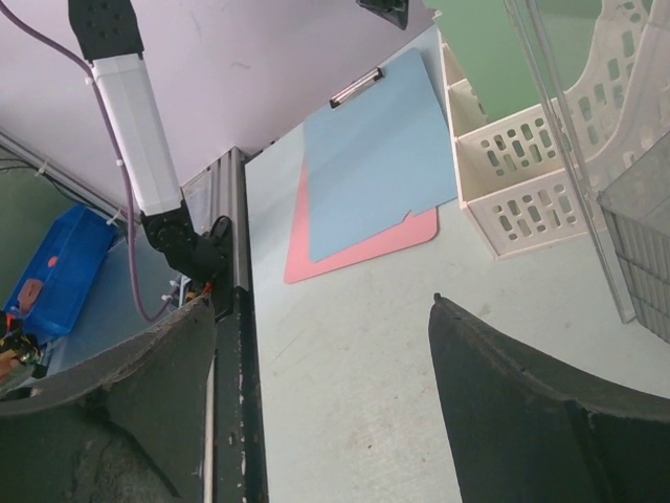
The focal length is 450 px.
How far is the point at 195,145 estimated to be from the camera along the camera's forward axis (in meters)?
0.891

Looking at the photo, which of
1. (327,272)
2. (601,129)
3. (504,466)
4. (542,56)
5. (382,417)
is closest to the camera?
(504,466)

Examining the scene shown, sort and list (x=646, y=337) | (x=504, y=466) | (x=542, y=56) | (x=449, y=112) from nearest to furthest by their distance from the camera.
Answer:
(x=504, y=466)
(x=542, y=56)
(x=646, y=337)
(x=449, y=112)

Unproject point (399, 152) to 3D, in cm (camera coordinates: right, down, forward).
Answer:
(8.5, -13.1, 59.8)

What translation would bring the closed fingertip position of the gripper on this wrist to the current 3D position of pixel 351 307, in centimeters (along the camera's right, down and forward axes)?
(2.2, 4.6, 35.9)

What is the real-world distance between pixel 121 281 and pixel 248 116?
15.97 inches

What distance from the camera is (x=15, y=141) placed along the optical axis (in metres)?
0.807

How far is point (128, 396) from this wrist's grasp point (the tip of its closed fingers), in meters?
0.077

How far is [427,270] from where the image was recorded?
475 mm

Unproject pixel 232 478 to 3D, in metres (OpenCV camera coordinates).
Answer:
(-0.109, 0.241, 0.476)

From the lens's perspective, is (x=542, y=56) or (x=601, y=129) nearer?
(x=542, y=56)

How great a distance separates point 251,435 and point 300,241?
25.4 cm

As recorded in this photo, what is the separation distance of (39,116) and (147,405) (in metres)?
0.899

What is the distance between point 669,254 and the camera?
0.219 meters

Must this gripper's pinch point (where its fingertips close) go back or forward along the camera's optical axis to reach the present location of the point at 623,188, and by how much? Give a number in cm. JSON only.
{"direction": "forward", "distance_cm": 8.1}

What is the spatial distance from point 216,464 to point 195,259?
278 millimetres

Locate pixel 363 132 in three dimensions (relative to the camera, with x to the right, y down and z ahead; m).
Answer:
(0.042, -0.176, 0.669)

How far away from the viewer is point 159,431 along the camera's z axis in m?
0.096

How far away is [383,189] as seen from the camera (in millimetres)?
578

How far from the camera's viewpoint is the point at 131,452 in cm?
8.2

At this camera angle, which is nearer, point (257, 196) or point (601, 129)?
point (601, 129)

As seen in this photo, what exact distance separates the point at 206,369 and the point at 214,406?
45.8 cm

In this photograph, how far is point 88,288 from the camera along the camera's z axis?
930mm

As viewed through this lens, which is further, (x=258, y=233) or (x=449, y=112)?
(x=258, y=233)

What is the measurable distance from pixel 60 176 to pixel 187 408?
3.012ft

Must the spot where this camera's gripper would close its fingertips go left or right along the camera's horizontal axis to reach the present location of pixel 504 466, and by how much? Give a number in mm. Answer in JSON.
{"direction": "right", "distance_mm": 37}

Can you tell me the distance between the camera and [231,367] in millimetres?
568
